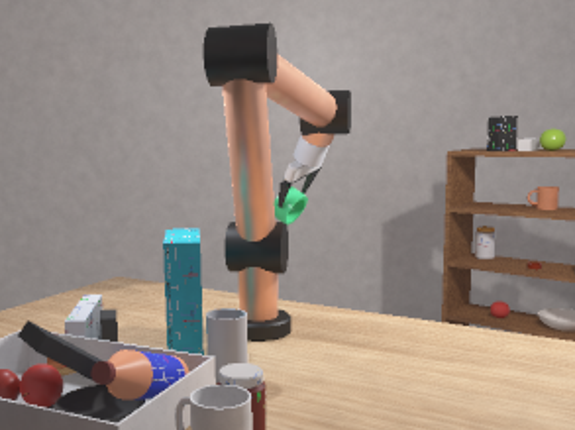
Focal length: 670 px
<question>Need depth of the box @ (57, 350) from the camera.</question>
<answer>902 mm</answer>
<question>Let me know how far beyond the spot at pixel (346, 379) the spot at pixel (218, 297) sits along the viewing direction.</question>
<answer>526 mm</answer>
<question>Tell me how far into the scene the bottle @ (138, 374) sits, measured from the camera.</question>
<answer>872 mm</answer>
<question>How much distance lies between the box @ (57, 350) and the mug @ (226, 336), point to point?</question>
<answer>290 mm</answer>
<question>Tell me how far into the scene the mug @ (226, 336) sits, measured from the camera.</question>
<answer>1091 mm</answer>
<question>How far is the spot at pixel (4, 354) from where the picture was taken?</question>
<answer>1095 mm</answer>
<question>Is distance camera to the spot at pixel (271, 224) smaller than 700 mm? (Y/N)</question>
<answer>N</answer>
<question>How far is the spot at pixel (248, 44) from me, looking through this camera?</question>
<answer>1154 mm</answer>
